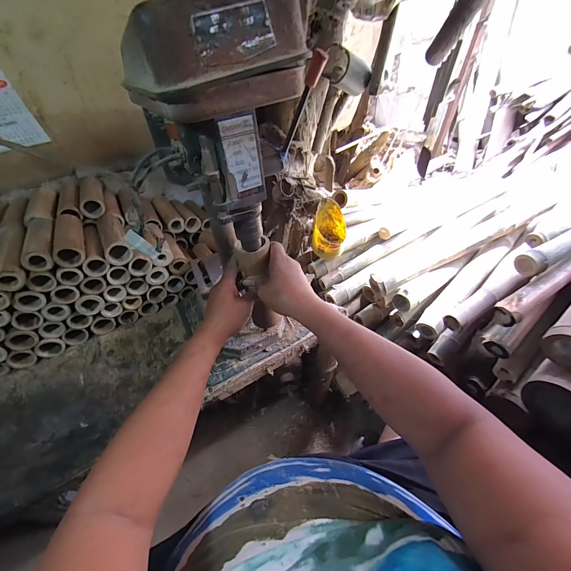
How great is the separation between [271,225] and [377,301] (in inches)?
18.09

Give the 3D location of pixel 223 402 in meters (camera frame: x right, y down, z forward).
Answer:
(-0.232, 0.437, 1.038)

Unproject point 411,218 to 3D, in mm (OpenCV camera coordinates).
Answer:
(610, -322, 1344)

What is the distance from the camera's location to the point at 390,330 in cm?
88.9

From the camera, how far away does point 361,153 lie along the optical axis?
1.329 meters

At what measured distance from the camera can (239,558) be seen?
0.939 ft

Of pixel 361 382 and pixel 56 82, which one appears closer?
pixel 361 382

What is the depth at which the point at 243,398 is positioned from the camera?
1.053 meters

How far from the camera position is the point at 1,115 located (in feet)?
2.155

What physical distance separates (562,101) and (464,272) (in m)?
1.308

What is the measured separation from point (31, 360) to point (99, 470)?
59.7cm

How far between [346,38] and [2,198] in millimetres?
1171

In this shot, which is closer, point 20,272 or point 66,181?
point 20,272

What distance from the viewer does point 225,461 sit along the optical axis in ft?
3.208

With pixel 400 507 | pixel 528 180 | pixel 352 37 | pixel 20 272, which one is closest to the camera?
pixel 400 507

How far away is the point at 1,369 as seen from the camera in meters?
0.671

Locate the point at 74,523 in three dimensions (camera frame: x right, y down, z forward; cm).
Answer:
(-19.3, 21.8, 25.5)

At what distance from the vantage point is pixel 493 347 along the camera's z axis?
23.73 inches

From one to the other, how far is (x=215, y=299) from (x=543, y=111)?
1987 millimetres

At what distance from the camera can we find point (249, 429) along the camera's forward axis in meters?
1.040

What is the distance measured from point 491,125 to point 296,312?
206.0 cm

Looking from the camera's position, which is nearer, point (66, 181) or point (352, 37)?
point (66, 181)

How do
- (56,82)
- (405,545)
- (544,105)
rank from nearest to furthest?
(405,545) < (56,82) < (544,105)
